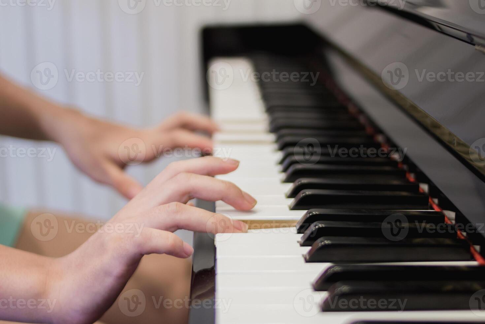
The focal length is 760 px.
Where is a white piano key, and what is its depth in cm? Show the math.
Position in the image: (266, 264)
Edges: (216, 263), (329, 264)
Span in the image = √((329 − 216)² + (264 − 263)²) = 113 px
Physical span ≈ 6.0 cm
Distance = focal length × physical span ÷ span in the image = 760 × 6.0 ÷ 113 = 40.4 cm
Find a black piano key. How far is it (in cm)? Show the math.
Position in the image: (386, 249)
Edges: (303, 255), (469, 249)
Span in the image = √((469 − 303)² + (255 − 249)²) = 166 px
Physical span ≈ 8.9 cm
Distance = focal length × physical span ÷ span in the image = 760 × 8.9 ÷ 166 = 40.7 cm
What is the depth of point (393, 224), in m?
0.426
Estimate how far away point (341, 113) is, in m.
0.586
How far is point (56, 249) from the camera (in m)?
0.590
